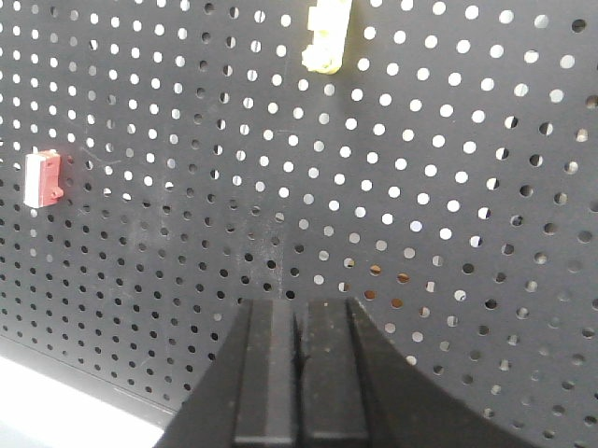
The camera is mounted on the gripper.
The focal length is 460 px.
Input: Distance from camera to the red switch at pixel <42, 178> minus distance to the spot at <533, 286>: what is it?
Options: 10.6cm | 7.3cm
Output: 7.3cm
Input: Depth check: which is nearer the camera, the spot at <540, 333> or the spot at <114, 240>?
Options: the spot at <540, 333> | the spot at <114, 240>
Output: the spot at <540, 333>
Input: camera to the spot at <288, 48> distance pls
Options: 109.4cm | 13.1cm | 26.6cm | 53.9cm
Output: 26.6cm
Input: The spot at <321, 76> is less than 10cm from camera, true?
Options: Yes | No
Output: No
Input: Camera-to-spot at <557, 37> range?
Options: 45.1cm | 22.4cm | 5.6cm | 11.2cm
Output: 22.4cm
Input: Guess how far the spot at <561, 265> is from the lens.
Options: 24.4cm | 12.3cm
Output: 24.4cm
